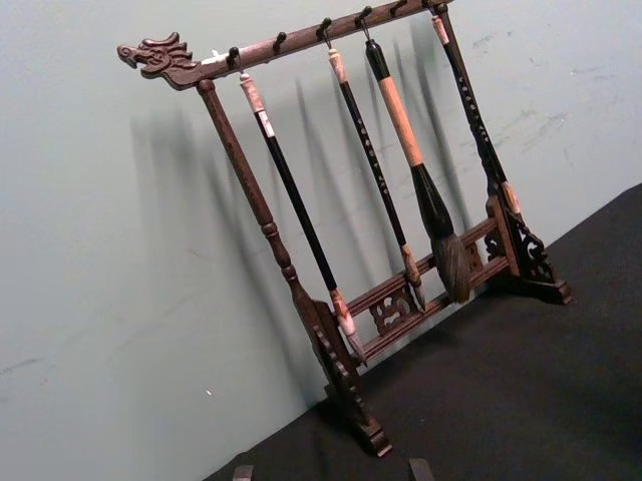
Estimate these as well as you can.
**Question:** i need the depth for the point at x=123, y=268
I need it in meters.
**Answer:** 0.343 m.

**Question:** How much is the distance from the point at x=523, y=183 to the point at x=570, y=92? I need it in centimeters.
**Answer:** 12.5 cm.

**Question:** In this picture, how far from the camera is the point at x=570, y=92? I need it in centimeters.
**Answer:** 47.1 cm.

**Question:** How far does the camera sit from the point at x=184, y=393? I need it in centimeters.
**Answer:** 37.8 cm.

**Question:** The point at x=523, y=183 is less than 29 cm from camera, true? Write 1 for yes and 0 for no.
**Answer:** 0

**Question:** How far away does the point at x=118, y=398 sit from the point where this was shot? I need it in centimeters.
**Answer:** 36.1 cm.

